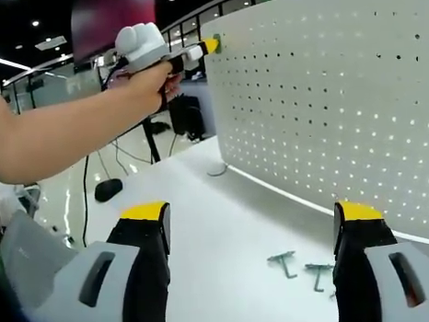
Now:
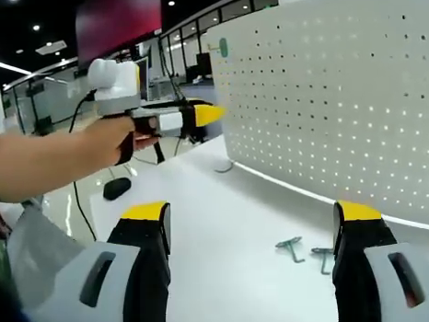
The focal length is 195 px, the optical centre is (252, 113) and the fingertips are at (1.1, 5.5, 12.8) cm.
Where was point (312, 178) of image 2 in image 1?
[309, 187]
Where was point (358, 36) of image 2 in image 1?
[360, 34]
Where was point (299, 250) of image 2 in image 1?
[292, 265]
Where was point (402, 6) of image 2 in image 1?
[408, 2]
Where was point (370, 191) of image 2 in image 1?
[370, 204]
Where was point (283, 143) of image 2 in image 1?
[278, 148]
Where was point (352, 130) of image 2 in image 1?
[353, 138]
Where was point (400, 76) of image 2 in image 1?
[401, 80]
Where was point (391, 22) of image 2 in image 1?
[395, 19]
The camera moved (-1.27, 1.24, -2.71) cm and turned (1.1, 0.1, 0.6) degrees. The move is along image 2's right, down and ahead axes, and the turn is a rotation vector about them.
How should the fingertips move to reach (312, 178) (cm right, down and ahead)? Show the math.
In image 1: (309, 187)
Lens distortion: small
Corrected for the turn = (309, 187) rotated by (-1.1, -0.1, -0.6) degrees = (310, 191)
Disparity in y = 191 - 178 = 13 px
Pixels from centre = 191 - 113 = 78 px
Depth = (focal length * move down - pixels from centre * move ahead) / disparity = (195 * 1.24 - 78 * (-2.71)) / 13 = (241.8 - (-211.38)) / 13 = 453.18 / 13 = 34.9 cm
Right of the camera ~ 11.6 cm
Down from the camera ~ 12.5 cm
Offset = (right, down, depth) - fingertips = (11.6, 12.5, 34.9) - (1.1, 5.5, 12.8) = (10.5, 7.0, 22.1) cm
If I closed now, would that point be between the fingertips? no
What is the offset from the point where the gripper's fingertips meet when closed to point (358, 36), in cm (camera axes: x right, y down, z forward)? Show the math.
In image 1: (360, 34)
Lens distortion: too large to triangulate
Depth by eye ~ 22.4 cm
Right of the camera ~ 14.7 cm
Down from the camera ~ -10.7 cm
Offset = (right, down, depth) - fingertips = (14.7, -10.7, 22.4) - (1.1, 5.5, 12.8) = (13.6, -16.2, 9.6) cm
If I closed now, would that point be between the fingertips? no
